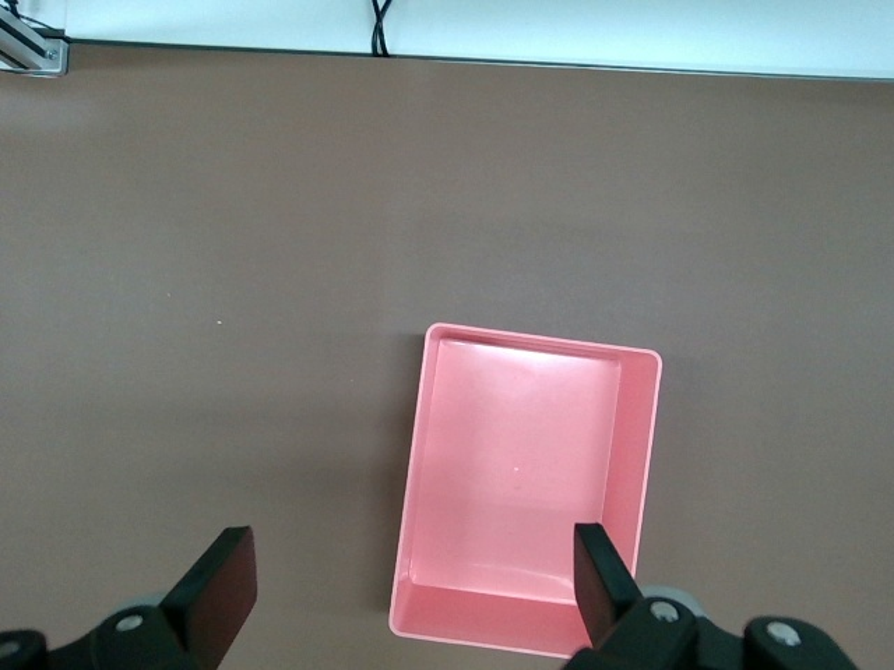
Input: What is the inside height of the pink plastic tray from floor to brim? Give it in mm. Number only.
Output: 87
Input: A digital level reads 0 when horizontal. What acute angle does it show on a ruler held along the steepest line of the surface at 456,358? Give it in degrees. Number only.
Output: 0
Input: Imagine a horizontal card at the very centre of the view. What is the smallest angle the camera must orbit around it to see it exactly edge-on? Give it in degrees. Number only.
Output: 88
